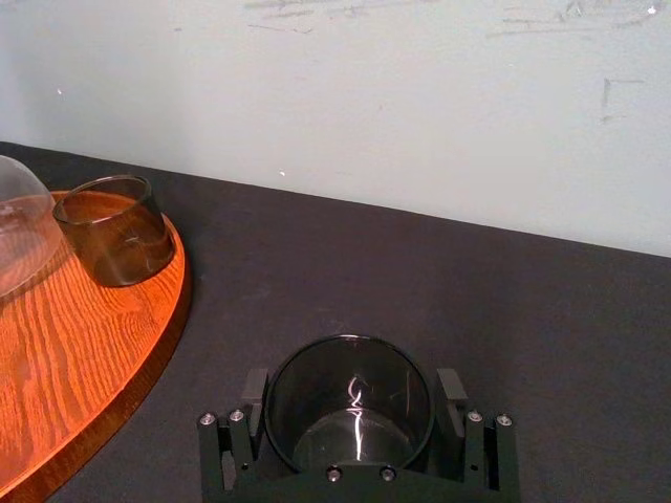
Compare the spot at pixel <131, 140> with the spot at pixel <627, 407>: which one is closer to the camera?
spot at pixel <627, 407>
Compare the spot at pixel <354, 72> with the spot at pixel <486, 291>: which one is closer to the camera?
spot at pixel <486, 291>
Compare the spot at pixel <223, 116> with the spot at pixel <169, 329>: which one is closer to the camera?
spot at pixel <169, 329>
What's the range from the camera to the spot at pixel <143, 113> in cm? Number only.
44.3
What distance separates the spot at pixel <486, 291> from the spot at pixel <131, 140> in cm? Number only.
42.7
